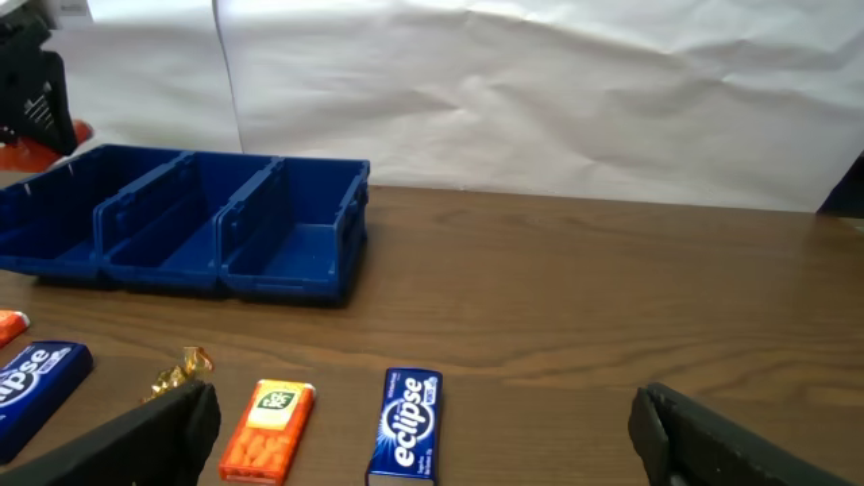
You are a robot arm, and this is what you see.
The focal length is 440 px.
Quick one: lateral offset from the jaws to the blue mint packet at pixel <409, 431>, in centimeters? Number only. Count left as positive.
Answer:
+1.4
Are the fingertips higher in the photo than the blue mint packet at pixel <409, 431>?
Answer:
yes
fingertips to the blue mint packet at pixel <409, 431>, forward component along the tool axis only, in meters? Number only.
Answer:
0.102
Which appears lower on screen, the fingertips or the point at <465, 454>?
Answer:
the point at <465, 454>
